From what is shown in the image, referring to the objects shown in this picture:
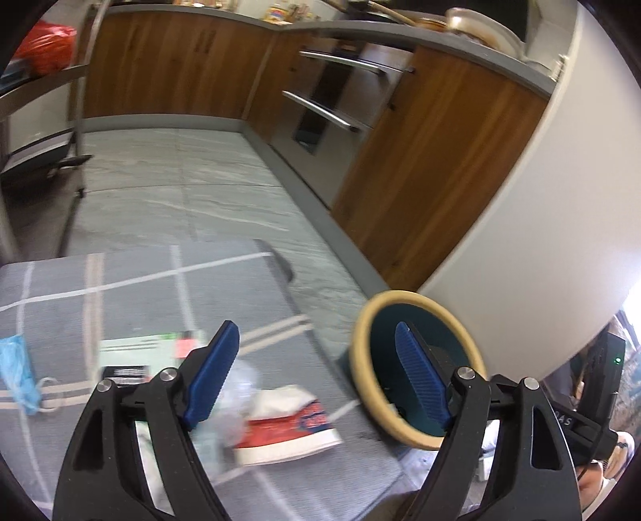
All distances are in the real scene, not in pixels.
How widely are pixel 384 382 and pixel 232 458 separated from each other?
1.316ft

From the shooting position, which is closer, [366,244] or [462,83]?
[462,83]

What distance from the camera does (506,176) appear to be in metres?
0.38

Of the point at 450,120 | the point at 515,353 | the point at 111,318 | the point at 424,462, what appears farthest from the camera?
the point at 450,120

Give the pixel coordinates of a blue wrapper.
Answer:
[16, 369]

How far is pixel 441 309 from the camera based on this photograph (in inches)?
15.55

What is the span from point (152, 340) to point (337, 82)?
36.31 inches

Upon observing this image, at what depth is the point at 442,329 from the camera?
0.40 metres

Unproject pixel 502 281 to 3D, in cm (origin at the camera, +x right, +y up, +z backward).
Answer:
(31.8, -3.1, -33.6)

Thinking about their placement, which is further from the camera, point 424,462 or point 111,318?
point 424,462

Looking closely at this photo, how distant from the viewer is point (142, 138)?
950 millimetres

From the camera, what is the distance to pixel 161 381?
0.06 m

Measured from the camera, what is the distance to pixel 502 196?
1.045 feet

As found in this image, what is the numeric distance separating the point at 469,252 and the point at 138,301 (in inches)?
20.16

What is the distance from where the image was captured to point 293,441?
175 mm

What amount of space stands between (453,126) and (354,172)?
0.34 m

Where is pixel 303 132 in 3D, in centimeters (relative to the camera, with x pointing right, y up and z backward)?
(-5.5, 53.2, -90.1)

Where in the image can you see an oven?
(333, 104)

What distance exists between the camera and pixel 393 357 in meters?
0.46
